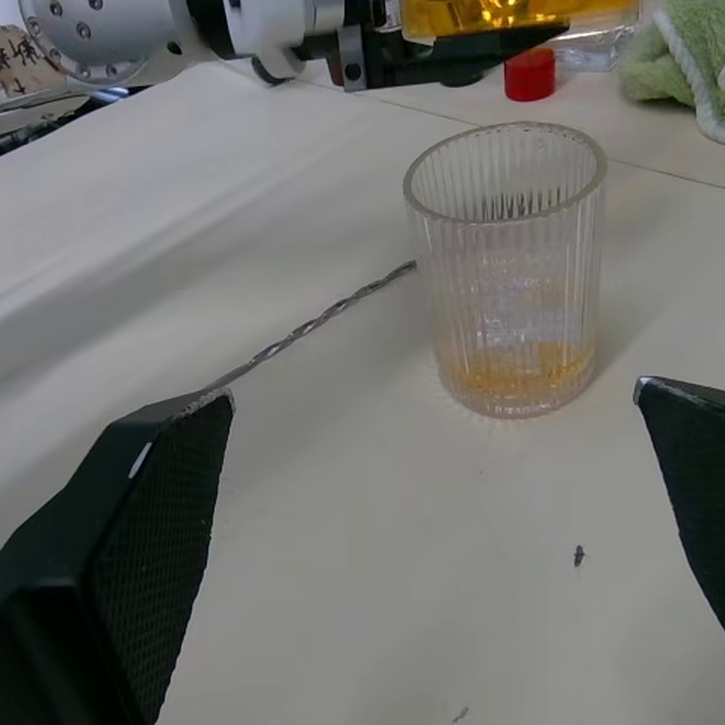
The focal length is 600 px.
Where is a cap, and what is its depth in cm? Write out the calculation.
Pixel: (527, 71)
Edges: (505, 74), (555, 74)
Span in pixels = 555 - 505 = 50 px
Real span ~ 3.6 cm
Distance from the camera = focal length * real span / span in pixels = 600 * 3.6 / 50 = 43.2 cm
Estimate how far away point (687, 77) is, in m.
0.361
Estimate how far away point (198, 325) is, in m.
0.323
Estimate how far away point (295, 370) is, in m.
0.282
